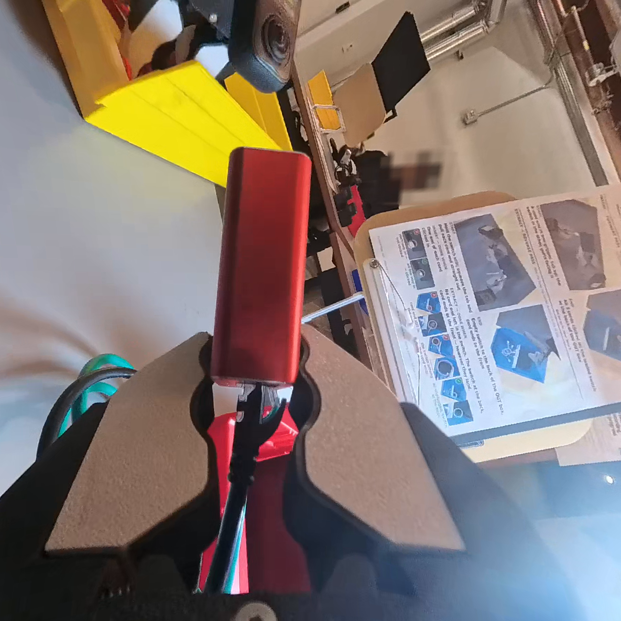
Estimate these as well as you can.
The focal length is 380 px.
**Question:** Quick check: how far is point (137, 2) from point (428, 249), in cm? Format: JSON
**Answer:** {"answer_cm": 40.1}

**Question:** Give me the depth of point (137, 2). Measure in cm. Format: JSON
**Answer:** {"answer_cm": 29.5}

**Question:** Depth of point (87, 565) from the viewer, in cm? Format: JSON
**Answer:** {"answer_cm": 5.1}

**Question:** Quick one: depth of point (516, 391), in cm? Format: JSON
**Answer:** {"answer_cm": 50.0}

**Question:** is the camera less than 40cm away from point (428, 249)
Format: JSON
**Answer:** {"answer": false}

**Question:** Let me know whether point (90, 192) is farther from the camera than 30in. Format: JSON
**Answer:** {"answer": false}

